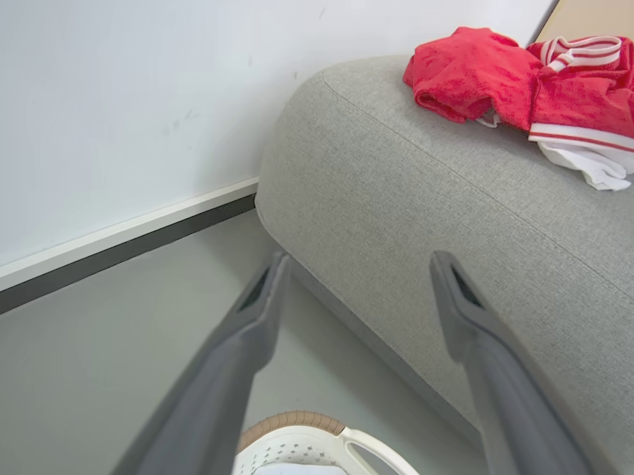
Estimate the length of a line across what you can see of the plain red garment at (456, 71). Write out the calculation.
Physical span ≈ 12.9 cm
Endpoints: (409, 61), (531, 88)
Apparent span = sqrt((531 - 409)^2 + (88 - 61)^2) = 125 px
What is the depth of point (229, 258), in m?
0.582
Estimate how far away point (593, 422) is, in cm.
30.0
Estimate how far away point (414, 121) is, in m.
0.362
